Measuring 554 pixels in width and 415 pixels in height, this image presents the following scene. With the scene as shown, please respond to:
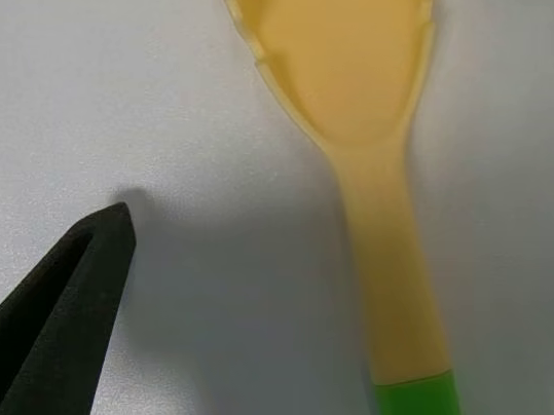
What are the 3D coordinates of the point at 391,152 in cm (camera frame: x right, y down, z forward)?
(1.9, -0.9, 11.3)

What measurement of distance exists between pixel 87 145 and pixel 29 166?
0.012 meters

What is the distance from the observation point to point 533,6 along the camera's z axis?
11.5 cm

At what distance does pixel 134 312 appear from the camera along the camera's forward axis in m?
0.125

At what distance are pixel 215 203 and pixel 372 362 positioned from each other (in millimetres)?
40

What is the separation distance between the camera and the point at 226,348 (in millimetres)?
124

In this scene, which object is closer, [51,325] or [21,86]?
[51,325]

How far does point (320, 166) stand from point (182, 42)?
1.28 inches

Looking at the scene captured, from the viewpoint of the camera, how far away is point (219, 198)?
12.2 centimetres

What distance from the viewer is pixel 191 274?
124 millimetres

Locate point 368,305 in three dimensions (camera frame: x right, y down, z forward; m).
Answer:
(0.016, 0.017, 0.114)

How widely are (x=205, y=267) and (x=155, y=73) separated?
1.40 inches

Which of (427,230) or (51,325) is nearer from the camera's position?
(51,325)

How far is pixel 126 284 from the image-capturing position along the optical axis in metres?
0.125

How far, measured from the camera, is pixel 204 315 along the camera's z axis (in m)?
0.124

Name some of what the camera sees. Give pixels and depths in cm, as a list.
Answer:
- spaghetti server [388,301]: 11.3 cm

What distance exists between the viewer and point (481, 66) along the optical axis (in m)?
0.117
